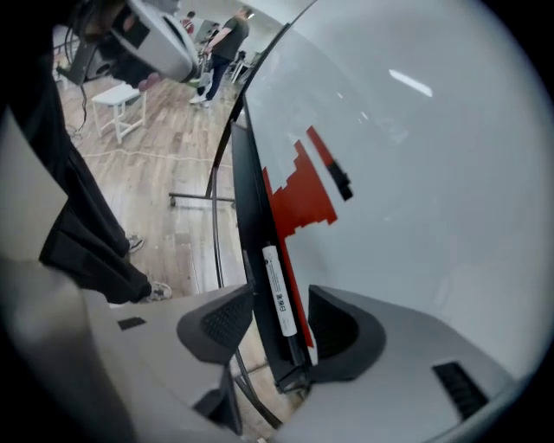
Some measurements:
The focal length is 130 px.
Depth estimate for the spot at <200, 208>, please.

Around 946 mm.

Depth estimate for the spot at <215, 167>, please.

Around 704 mm.

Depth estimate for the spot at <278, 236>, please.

Around 169 mm.

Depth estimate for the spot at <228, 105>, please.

Around 1971 mm.

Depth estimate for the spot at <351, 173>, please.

Around 94 mm.

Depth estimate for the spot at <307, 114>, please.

Around 132 mm.

